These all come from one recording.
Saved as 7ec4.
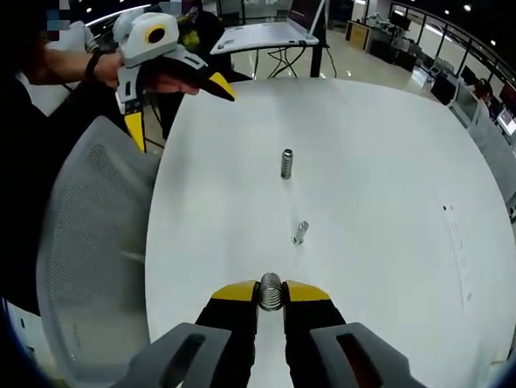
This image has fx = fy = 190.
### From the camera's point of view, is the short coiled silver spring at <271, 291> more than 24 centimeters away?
nope

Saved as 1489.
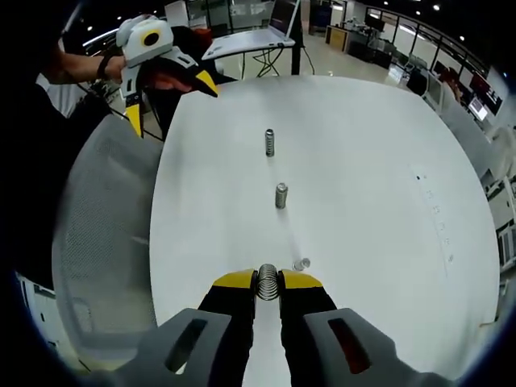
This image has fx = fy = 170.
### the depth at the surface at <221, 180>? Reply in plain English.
Relative to the camera, the surface at <221, 180> sits at a depth of 29.6 centimeters.

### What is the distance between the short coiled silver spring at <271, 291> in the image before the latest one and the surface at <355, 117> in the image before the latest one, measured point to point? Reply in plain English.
As the crow flies, the short coiled silver spring at <271, 291> in the image before the latest one to the surface at <355, 117> in the image before the latest one is 43.2 centimeters.

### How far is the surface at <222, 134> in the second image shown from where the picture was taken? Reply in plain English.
The scene depth at the surface at <222, 134> in the second image shown is 35.1 centimeters.

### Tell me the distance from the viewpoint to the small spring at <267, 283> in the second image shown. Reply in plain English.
The scene depth at the small spring at <267, 283> in the second image shown is 10.7 centimeters.

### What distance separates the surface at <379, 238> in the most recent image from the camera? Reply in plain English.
From the look of it, the surface at <379, 238> in the most recent image is 23.3 centimeters from the camera.

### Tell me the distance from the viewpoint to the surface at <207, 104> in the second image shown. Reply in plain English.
The surface at <207, 104> in the second image shown lies at roughly 42.1 centimeters from the camera.

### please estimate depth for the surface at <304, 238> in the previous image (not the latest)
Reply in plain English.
The surface at <304, 238> in the previous image (not the latest) has a depth from the camera of 24.7 centimeters.

